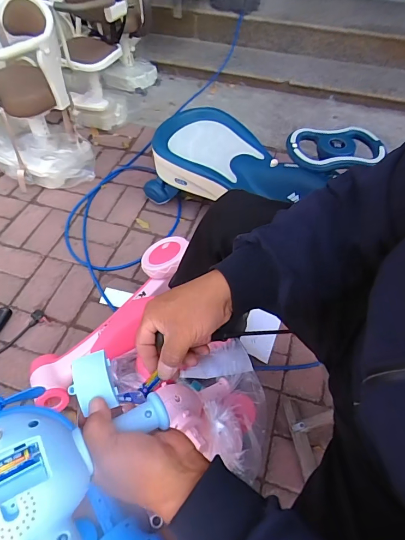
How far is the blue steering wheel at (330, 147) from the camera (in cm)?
88.8
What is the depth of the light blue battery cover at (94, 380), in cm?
36.6
